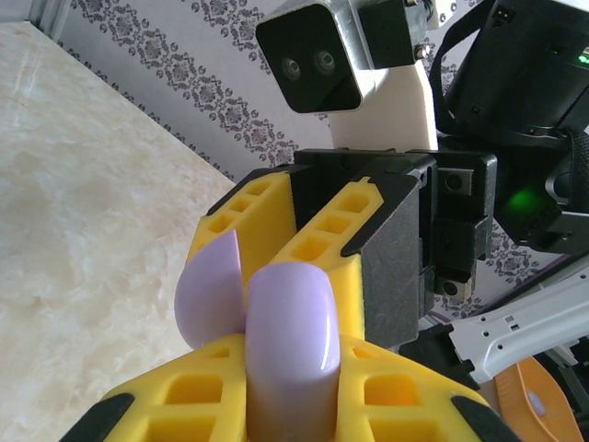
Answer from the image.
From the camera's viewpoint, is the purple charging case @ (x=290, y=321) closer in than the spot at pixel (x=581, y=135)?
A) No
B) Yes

B)

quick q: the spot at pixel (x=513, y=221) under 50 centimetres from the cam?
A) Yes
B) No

A)

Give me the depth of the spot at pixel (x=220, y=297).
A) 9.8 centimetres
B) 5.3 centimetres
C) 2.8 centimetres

A)

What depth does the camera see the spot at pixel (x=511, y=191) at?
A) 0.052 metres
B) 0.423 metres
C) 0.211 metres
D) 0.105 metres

C)

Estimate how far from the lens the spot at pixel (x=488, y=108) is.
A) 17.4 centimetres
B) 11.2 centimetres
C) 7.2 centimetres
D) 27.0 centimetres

A)

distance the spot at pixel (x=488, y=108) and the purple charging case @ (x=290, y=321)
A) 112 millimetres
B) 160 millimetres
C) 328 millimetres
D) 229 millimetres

B)

